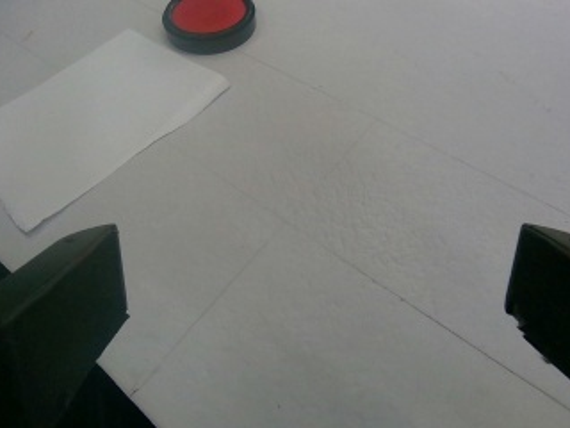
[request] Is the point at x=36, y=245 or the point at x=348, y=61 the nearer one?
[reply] The point at x=36, y=245.
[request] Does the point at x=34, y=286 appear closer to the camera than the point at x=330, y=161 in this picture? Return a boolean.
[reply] True
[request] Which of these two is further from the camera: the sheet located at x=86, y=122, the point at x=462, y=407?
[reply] The sheet located at x=86, y=122.
